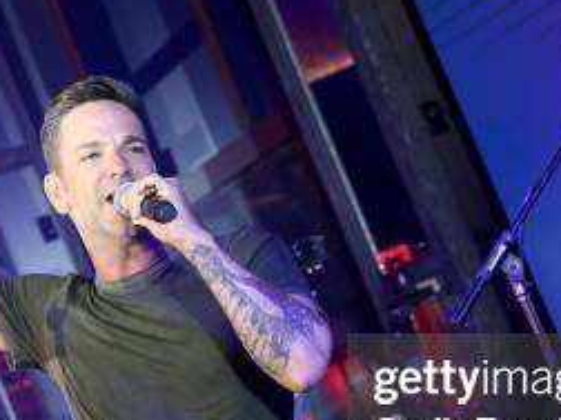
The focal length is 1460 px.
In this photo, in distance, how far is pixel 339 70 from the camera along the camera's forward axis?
598 centimetres

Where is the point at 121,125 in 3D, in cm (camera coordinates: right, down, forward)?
(-28, -15, 259)

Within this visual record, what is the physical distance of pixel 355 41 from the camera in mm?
5561

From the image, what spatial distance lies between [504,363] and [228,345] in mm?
3218

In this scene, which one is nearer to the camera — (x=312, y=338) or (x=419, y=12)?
(x=312, y=338)

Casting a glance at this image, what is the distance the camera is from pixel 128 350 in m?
2.44

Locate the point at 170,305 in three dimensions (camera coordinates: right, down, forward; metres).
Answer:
(-0.19, 0.16, 2.47)

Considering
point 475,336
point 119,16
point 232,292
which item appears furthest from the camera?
point 119,16

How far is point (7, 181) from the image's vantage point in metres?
7.68

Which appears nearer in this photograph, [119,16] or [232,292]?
[232,292]

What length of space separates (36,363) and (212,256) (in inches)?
20.8

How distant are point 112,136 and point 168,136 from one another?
14.5ft

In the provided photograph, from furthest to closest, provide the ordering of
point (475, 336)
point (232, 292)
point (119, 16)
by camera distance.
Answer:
point (119, 16)
point (475, 336)
point (232, 292)

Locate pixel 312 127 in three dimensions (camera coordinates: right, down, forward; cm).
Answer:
(13, -33, 592)

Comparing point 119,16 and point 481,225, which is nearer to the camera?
point 481,225

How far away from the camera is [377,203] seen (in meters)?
5.91

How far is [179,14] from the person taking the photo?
6.79 meters

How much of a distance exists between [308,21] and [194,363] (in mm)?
3791

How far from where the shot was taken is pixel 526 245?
17.8 feet

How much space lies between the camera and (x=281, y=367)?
7.43 feet

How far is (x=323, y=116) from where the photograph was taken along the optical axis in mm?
5937

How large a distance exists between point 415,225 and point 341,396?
2.82ft
